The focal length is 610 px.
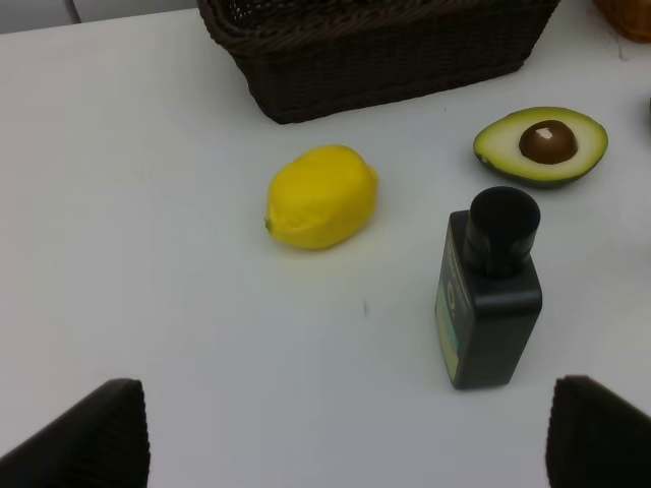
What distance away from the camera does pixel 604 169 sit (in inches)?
19.28

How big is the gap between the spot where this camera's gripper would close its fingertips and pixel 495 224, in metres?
0.184

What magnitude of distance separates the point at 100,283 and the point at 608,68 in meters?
0.468

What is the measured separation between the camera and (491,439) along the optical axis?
0.374 metres

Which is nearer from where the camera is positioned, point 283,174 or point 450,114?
point 283,174

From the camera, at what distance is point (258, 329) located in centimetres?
42.4

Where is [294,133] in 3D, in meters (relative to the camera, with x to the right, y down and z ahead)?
(-0.032, -0.099, 0.531)

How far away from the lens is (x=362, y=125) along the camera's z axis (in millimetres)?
532

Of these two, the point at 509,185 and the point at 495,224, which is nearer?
the point at 495,224

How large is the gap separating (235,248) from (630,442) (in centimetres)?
39.0

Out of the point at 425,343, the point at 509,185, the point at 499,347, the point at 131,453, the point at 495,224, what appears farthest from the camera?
the point at 509,185

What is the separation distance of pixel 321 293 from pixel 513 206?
0.180 meters

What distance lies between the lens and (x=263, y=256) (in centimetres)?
45.8

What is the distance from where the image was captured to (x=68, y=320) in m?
0.435

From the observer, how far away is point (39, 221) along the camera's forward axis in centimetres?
48.8

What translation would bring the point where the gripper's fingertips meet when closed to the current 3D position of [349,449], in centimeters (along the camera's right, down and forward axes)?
(0.8, 9.2, 25.1)

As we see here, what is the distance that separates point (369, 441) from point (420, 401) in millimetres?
41

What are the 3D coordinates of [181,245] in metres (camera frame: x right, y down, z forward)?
(-0.113, -0.002, 0.468)

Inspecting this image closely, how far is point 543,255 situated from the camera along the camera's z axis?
44.7 cm

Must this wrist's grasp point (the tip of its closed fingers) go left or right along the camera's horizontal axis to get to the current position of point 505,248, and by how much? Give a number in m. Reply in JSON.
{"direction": "right", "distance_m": 0.077}

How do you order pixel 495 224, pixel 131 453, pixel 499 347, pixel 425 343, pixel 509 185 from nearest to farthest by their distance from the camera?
pixel 131 453
pixel 495 224
pixel 499 347
pixel 425 343
pixel 509 185

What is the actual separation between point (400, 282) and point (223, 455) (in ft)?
0.545

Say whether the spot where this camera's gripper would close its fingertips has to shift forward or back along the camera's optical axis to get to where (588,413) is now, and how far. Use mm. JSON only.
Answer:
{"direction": "back", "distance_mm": 19}

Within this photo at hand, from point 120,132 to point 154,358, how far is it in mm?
224

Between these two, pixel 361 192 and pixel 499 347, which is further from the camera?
pixel 361 192

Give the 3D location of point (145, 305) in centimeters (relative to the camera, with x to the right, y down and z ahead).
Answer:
(-13.1, 4.1, 44.0)

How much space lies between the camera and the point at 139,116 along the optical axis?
0.552 m
